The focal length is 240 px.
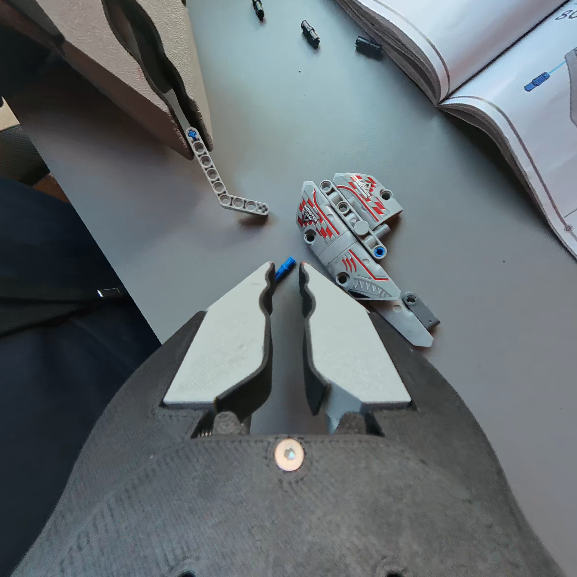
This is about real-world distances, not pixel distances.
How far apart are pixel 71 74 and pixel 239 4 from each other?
14.6cm

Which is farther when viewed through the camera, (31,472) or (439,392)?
(31,472)

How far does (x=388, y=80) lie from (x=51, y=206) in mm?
289

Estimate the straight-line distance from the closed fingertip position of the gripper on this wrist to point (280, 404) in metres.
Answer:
0.089

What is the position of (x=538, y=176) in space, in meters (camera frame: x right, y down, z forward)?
(0.125, -0.056, 0.121)

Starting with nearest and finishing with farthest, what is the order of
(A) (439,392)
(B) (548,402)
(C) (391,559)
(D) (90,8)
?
(C) (391,559) → (A) (439,392) → (D) (90,8) → (B) (548,402)

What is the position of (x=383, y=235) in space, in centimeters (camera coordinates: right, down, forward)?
(5.8, -3.2, 14.6)

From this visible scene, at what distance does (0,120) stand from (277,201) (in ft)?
4.085

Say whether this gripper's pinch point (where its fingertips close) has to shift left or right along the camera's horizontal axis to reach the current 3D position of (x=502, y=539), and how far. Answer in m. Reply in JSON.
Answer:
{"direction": "right", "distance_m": 0.035}

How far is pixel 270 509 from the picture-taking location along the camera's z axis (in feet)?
0.140

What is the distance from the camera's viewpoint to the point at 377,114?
14.8 centimetres

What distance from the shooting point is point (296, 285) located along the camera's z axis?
0.512ft

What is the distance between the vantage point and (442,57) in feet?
0.414

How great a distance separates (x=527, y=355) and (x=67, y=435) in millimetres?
266

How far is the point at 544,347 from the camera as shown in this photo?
0.421ft

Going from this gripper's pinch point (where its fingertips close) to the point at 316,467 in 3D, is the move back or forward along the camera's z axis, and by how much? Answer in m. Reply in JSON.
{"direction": "back", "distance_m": 0.105}

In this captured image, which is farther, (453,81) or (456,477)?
(453,81)

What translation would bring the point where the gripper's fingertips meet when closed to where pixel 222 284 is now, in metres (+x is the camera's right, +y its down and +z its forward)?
(-0.045, 0.011, 0.013)

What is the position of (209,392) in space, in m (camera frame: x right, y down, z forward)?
(-0.021, 0.028, 0.066)

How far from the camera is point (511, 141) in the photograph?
0.118 m

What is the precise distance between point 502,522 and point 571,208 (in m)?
0.157

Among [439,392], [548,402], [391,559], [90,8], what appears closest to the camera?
[391,559]

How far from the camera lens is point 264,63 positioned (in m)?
0.163

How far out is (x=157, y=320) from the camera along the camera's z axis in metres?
0.176

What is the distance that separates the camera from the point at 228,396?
6.5 cm

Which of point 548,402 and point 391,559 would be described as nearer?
point 391,559

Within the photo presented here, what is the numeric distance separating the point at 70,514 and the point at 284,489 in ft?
0.130
